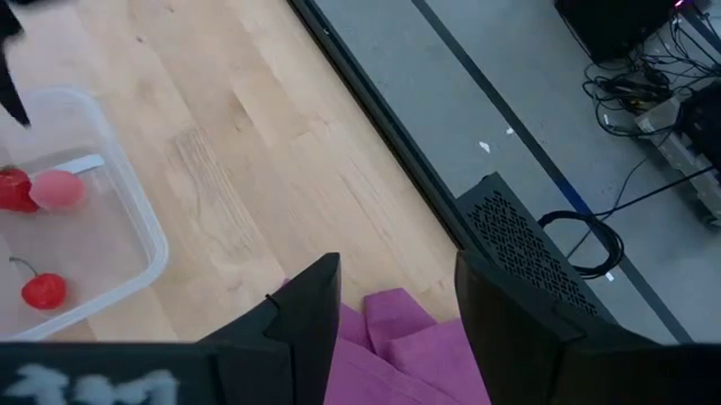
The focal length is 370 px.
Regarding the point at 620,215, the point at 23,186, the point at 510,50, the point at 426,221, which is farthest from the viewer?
the point at 510,50

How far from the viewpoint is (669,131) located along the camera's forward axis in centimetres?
158.5

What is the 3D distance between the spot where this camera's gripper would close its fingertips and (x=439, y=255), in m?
0.258

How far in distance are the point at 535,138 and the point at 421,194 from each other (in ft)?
4.762

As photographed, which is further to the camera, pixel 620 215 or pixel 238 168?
pixel 620 215

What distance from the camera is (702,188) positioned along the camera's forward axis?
161.3 cm

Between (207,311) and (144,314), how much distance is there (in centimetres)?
4.5

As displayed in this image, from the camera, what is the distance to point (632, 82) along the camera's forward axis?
189.5 centimetres

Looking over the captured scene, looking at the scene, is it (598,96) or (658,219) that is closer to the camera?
(658,219)

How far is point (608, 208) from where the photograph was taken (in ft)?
5.127

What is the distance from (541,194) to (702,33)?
1327 mm

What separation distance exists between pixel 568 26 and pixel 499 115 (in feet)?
2.905

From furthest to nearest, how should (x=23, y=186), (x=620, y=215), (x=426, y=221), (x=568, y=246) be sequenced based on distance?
(x=620, y=215), (x=568, y=246), (x=426, y=221), (x=23, y=186)

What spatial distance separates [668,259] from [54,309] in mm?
2005

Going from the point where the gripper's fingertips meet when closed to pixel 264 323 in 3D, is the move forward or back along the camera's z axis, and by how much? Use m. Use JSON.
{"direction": "back", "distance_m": 0.046}

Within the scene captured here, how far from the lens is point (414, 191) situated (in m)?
0.376

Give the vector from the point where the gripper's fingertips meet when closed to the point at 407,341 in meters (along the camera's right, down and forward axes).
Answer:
(0.024, 0.087, 0.172)

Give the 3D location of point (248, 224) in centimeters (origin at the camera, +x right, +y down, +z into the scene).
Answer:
(-10.1, 1.7, 32.2)

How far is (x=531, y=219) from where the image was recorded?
2.431 feet

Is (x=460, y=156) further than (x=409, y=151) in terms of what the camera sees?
Yes

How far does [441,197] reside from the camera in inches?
14.36

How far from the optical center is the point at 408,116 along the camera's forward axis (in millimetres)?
1479

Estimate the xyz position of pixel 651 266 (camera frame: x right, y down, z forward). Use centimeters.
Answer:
(120.8, 25.3, 150.6)

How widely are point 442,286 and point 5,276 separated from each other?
1.137 feet

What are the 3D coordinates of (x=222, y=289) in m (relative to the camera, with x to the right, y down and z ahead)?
(-0.114, 0.069, 0.297)

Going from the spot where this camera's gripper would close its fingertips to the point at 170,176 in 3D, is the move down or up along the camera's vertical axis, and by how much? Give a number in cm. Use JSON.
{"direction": "up", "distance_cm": 4.4}

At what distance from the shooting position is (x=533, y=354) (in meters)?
0.066
